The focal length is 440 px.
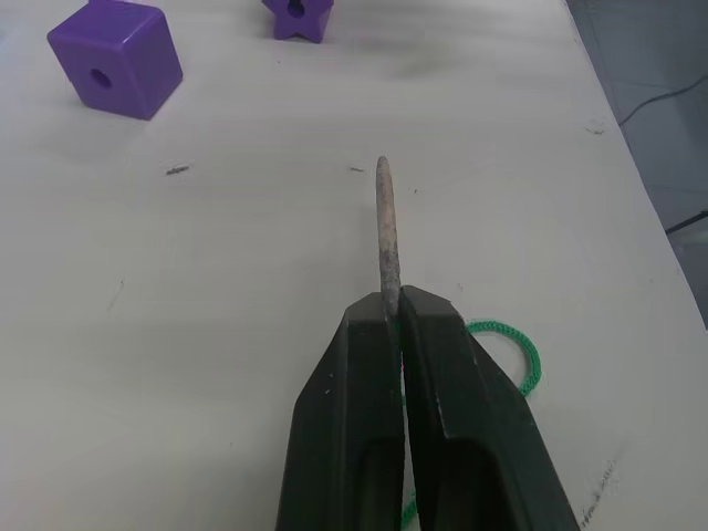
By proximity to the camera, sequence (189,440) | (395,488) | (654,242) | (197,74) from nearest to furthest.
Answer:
(395,488) → (189,440) → (654,242) → (197,74)

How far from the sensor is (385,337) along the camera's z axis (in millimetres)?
73

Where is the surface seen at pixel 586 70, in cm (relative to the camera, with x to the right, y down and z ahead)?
(10.9, -9.0, 20.0)

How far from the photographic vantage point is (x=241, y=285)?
0.13 metres

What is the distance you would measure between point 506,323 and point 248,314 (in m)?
0.07

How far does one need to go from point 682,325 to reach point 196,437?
138 millimetres

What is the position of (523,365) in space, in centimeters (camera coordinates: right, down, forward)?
(4.7, 2.8, 11.9)

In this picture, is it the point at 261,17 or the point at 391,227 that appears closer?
the point at 391,227

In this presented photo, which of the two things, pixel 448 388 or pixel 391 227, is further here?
pixel 391 227

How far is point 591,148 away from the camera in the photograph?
171 millimetres

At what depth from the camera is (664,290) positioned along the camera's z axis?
133 millimetres

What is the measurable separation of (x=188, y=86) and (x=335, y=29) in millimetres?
78

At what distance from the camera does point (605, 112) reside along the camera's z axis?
183 mm

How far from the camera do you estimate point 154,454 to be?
0.10 meters

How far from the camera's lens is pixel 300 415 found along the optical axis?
65mm

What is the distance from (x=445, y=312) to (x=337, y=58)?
16.1 cm

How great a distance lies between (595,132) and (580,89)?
1.15 inches

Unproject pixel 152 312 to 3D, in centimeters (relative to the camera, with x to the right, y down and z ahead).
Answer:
(-5.7, 1.4, 12.3)

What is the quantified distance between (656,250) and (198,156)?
0.535 ft

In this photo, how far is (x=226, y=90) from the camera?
0.608ft

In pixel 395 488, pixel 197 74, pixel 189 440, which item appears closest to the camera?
pixel 395 488

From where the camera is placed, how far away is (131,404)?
108 millimetres

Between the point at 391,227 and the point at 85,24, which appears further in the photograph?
the point at 85,24
